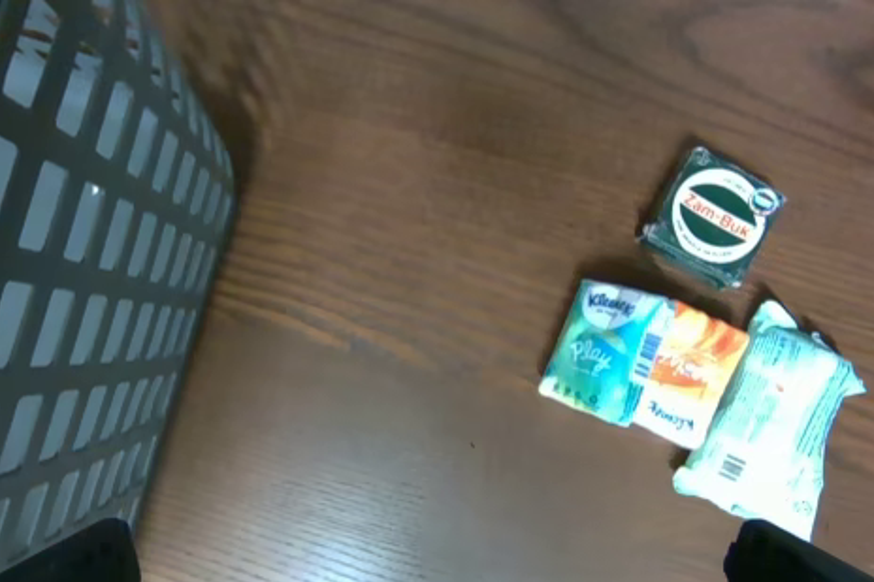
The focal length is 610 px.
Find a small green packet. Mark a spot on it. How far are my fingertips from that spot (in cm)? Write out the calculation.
Where the fingertips would meet: pixel (420, 556), depth: about 9.5 cm
Small green packet: pixel (720, 206), depth: about 35.8 cm
Ahead = object depth - fingertip depth = 35.8 - 9.5 = 26.3 cm
Right of the fingertips: about 17.4 cm
Down from the fingertips: about -11.2 cm
Straight-line distance = sqrt(ahead^2 + right^2 + down^2) = sqrt(26.3^2 + 17.4^2 + (-11.2)^2) = 33.5 cm
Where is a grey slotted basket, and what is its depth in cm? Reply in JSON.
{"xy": [0, 394], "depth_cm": 18.9}
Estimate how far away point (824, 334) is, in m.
0.379
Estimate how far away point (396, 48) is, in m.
0.390
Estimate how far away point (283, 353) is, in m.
0.384
